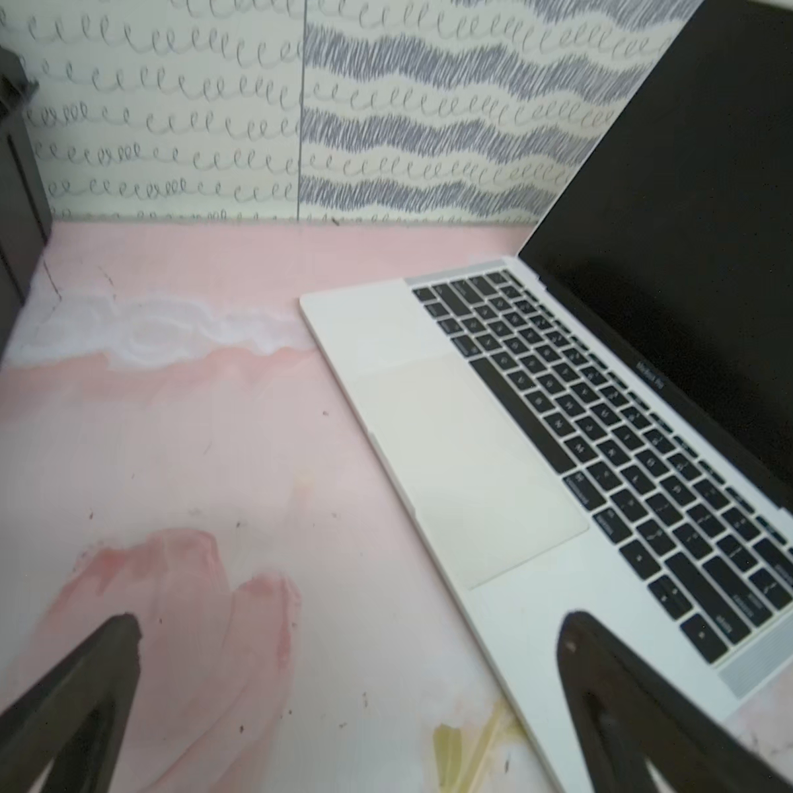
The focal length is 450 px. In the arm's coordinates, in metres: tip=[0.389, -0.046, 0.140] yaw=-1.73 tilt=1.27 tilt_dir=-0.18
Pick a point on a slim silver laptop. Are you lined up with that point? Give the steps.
Slim silver laptop: pixel (677, 411)
Where the gripper would land if lowered vertically: (325, 748)
Offset right in the image ≈ 0.237 m
Offset up in the image ≈ 0.178 m
Image right, in the arm's axes = (cos(yaw), sin(yaw)) = (cos(-1.73), sin(-1.73)) = (-0.159, -0.987)
Image up, in the arm's axes = (-sin(yaw), cos(yaw)) = (0.987, -0.159)
Move = offset right × image right + offset up × image up = 0.237 × (-0.159, -0.987) + 0.178 × (0.987, -0.159) = (0.138, -0.262) m
Target = tip + move = (0.389, -0.046) + (0.138, -0.262) = (0.527, -0.308) m
Length of the move = √(0.138² + (-0.262)²) = 0.296 m
Lined up (within 0.02 m)? 0.296 ≥ 0.02, so no
